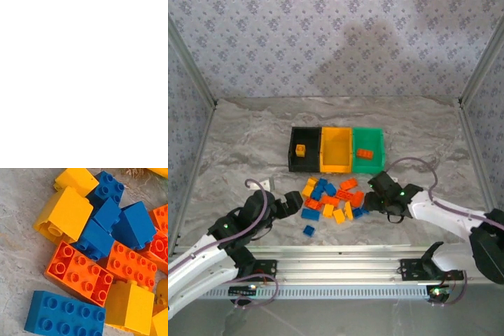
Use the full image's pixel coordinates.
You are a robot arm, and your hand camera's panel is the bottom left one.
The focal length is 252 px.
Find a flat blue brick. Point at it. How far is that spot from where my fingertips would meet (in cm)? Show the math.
Where the fingertips would meet: at (71, 312), depth ≈ 9.3 cm
Flat blue brick: at (65, 318), depth ≈ 19.9 cm
Ahead = object depth - fingertip depth = 19.9 - 9.3 = 10.6 cm
Right of the fingertips ≈ -0.4 cm
Down from the fingertips ≈ 4.5 cm
Distance = √(ahead² + right² + down²) = √(10.6² + (-0.4)² + 4.5²) = 11.5 cm
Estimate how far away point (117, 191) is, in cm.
26.3
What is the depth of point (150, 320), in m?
0.230
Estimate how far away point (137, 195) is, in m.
0.309
